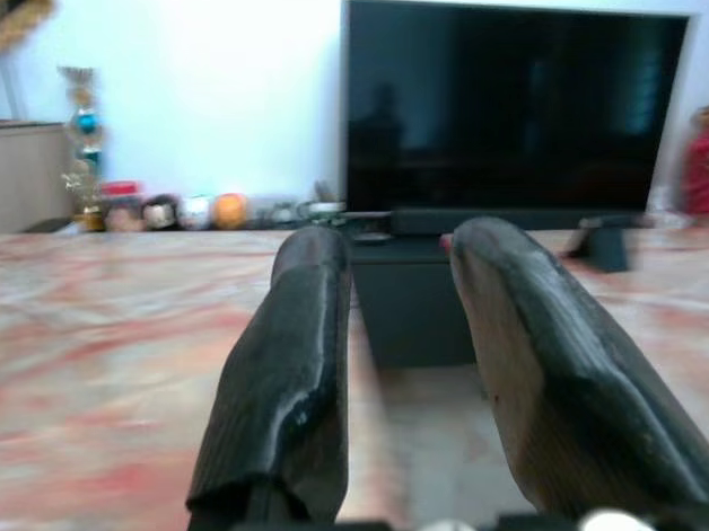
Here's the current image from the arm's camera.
Operator: dist point x=116, y=200 to point x=565, y=249 (millimeters)? Just the number.
Robot: 1133
Operator: camera to point x=215, y=310 distance pls
I need it in millimeters. Just the number.
Robot: 487
Operator: Point x=507, y=292 and point x=28, y=361: which of them is farther from the lens?
Robot: point x=28, y=361
Operator: what depth is point x=565, y=249 at
I need it in millimeters. Just the number.
Robot: 704
Operator: In this picture, how far from the camera is point x=23, y=474 (millimeters)? Just the number.
Robot: 269
Operator: Could you estimate how far point x=88, y=138 is from the camera (millimeters)? Just the number.
Robot: 1322
Operator: What's the z-distance of point x=116, y=200 from the camera (millimeters)? Just the number.
Robot: 1251
